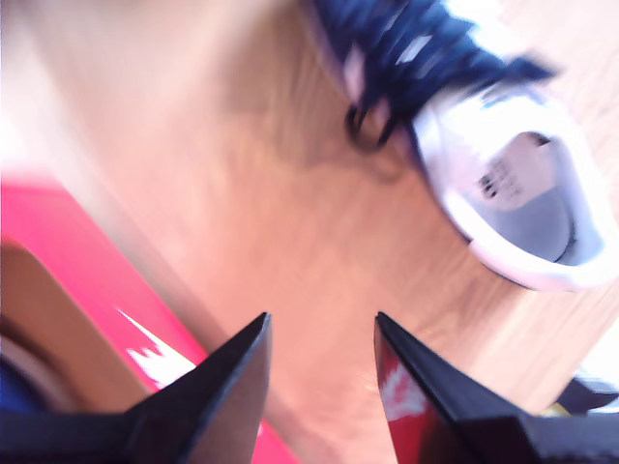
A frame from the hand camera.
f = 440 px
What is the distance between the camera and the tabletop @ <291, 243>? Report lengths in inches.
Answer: The tabletop @ <291, 243> sits about 12.9 in away.
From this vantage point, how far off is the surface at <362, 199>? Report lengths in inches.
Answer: Roughly 12.6 in.
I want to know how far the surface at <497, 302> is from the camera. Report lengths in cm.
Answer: I'd say 31.0 cm.
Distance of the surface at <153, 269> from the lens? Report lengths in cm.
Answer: About 34.3 cm from the camera.
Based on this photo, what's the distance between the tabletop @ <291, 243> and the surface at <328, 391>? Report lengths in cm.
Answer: Just about 11.5 cm.
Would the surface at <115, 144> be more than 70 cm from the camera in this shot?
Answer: No
